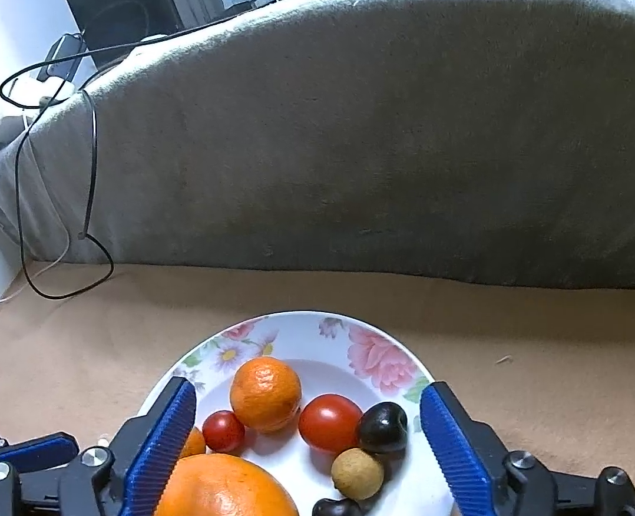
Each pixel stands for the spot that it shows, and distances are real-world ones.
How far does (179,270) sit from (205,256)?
0.039m

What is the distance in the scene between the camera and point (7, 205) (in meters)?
0.363

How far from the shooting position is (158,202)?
0.278 m

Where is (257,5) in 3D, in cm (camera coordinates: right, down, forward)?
(-5.6, -25.2, 29.4)

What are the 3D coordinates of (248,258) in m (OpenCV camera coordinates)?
(-0.057, 0.000, 0.296)

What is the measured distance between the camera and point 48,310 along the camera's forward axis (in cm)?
35.3

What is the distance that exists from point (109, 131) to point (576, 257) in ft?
1.105

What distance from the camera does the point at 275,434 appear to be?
0.185 metres

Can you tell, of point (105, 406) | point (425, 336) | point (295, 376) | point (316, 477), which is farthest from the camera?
point (105, 406)

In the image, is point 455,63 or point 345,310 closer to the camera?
point 455,63

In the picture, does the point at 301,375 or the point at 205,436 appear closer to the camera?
the point at 205,436

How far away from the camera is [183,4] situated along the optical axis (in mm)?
766

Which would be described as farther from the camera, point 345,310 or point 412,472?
point 345,310

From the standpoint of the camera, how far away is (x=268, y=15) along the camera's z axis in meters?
0.157

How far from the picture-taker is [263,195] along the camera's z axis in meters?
0.240

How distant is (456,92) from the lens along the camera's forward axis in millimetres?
152

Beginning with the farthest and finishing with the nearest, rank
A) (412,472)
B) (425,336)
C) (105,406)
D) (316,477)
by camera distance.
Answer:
(105,406) > (425,336) > (316,477) > (412,472)

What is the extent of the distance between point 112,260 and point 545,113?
16.68 inches

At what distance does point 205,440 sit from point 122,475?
0.420 ft

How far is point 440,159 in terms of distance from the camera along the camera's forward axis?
18.1 cm

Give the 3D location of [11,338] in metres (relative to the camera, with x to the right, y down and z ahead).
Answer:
(-0.393, 0.094, 0.335)

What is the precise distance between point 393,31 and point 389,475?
205 millimetres

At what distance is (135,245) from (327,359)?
24.7cm
